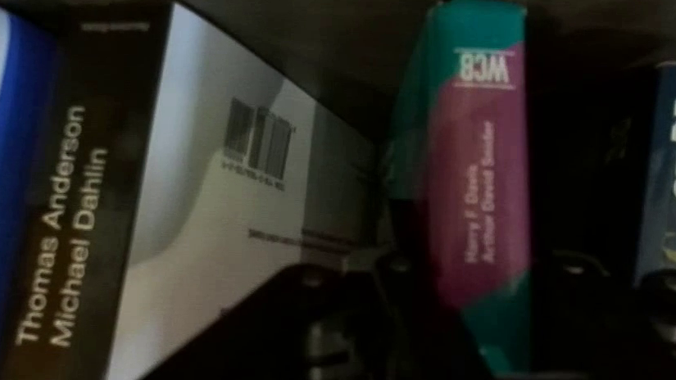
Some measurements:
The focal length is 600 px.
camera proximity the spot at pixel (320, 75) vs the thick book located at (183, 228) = the thick book located at (183, 228)
